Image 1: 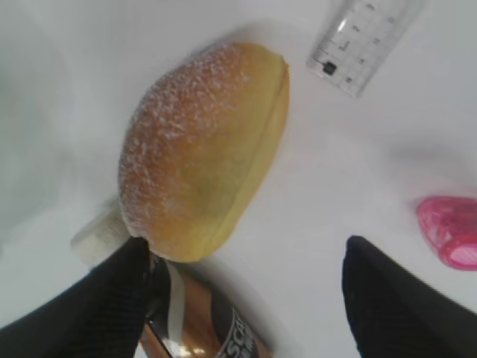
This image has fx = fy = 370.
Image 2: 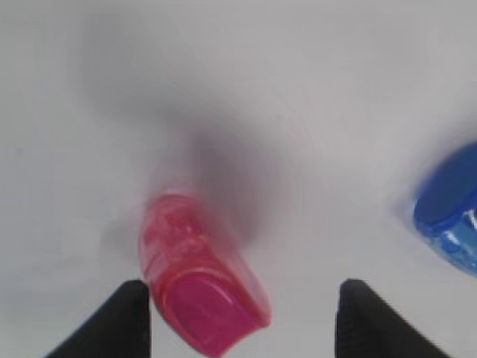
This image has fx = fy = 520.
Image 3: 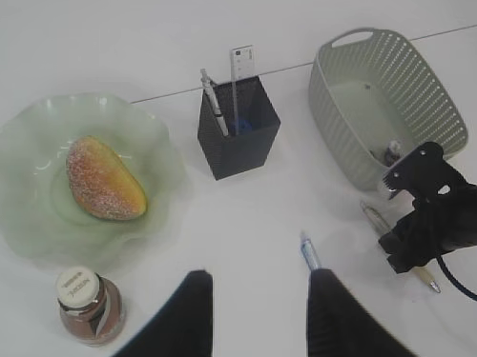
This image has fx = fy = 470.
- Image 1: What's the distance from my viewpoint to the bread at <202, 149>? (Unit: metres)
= 0.138
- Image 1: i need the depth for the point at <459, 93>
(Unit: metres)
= 0.168
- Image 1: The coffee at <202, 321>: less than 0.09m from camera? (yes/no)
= No.
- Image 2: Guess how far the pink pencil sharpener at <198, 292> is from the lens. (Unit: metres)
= 0.113
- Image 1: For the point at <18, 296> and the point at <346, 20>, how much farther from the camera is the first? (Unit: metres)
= 0.132
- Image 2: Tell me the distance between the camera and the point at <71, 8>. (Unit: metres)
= 0.119
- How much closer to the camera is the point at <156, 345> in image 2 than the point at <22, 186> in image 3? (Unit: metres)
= 0.408
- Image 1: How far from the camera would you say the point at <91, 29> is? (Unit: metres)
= 0.186
